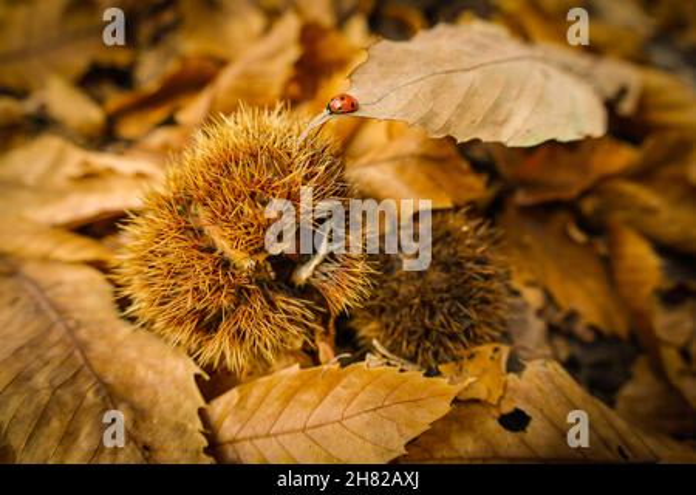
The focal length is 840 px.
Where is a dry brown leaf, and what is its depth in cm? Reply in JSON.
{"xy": [325, 413], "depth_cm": 19.5}
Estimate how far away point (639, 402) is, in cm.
24.1
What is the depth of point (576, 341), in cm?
25.4
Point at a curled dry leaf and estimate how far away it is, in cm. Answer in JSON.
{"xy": [477, 88], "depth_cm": 21.0}
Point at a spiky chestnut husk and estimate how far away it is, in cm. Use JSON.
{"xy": [226, 251], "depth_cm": 19.5}
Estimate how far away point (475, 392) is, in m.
0.207
